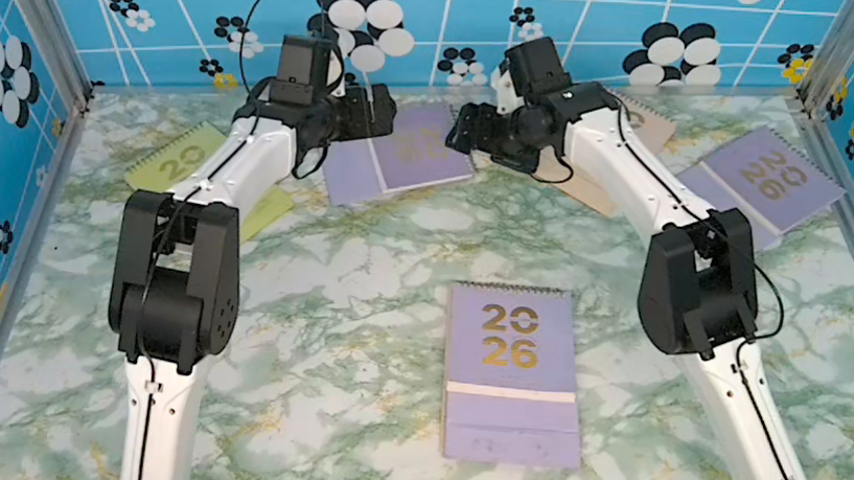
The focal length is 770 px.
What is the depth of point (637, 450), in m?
0.88
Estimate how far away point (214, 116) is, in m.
1.20
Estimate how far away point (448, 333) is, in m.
0.95
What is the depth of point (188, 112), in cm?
120.9
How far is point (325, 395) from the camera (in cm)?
91.7
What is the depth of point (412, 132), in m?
1.16
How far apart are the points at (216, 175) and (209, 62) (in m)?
0.59
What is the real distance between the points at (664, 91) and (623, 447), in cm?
60.6
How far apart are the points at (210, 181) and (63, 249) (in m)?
0.48
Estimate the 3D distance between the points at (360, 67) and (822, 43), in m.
0.72
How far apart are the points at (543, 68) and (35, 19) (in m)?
0.74
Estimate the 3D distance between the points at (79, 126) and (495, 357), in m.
0.76
